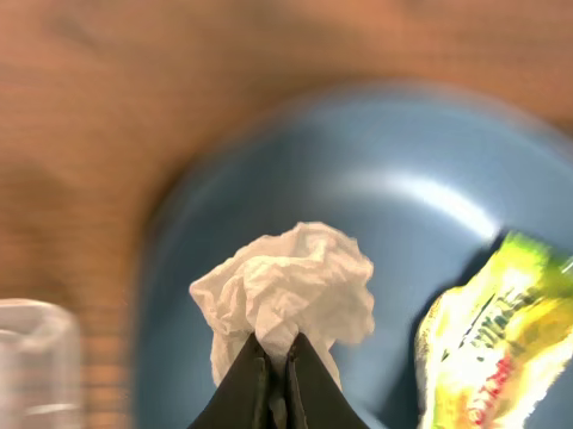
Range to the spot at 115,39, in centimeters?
20.7

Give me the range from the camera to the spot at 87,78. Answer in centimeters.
20.0

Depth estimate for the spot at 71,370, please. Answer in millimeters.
164

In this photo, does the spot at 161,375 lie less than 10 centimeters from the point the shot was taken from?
no

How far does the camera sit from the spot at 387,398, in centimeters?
17.1

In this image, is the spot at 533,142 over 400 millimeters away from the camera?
no

